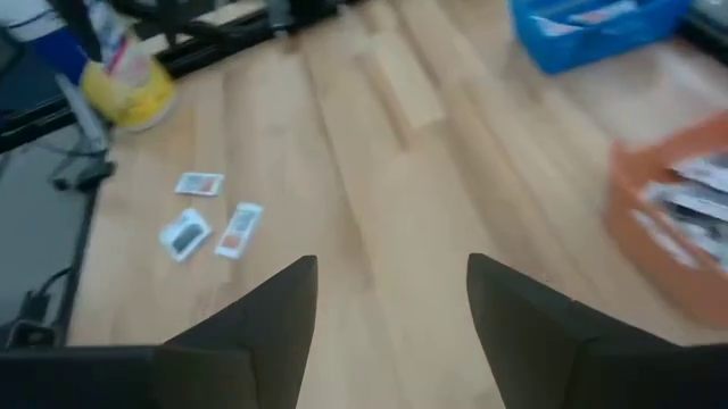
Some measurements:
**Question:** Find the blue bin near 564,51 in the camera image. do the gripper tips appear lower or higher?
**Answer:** lower

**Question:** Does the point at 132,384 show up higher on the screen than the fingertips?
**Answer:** no

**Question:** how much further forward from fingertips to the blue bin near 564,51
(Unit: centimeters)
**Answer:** 31.5

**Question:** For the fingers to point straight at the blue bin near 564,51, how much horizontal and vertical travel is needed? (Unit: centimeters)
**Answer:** right 20.0; up 7.4

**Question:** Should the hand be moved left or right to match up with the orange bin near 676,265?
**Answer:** right

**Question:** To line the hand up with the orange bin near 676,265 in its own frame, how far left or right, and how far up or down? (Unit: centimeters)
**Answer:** right 19.1; down 6.1

